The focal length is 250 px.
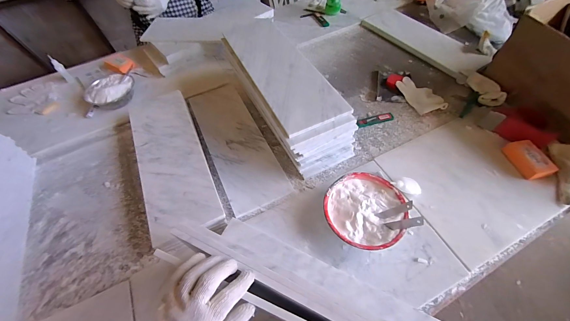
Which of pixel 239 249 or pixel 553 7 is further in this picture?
pixel 553 7

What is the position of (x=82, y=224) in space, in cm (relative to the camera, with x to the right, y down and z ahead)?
(-48.8, 15.5, 61.4)

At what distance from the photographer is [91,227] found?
0.612 metres

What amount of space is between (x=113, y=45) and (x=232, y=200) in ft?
6.253

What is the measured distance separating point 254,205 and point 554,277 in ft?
4.923

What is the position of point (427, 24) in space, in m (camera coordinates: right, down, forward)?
(0.594, -0.569, 1.061)

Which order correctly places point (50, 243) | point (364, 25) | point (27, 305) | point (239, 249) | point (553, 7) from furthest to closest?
point (364, 25) > point (553, 7) > point (50, 243) > point (27, 305) > point (239, 249)

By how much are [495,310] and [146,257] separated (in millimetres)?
1436

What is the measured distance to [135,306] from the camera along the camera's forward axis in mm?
497

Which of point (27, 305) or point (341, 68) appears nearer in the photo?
point (27, 305)

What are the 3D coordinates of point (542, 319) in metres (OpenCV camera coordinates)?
(1.097, 0.676, 1.083)

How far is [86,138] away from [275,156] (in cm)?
59.4

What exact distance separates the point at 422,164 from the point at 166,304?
2.069ft

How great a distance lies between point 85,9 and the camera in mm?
1566

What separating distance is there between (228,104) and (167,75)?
0.270 meters

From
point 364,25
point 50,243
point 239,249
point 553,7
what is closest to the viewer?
point 239,249

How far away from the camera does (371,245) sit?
488 millimetres

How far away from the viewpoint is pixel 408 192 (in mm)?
561

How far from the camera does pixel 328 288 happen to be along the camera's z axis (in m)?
0.454

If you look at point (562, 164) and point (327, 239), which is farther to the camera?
point (562, 164)

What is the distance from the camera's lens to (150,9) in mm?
977

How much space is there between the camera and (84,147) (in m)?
0.768

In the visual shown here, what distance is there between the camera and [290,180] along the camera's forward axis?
25.23 inches
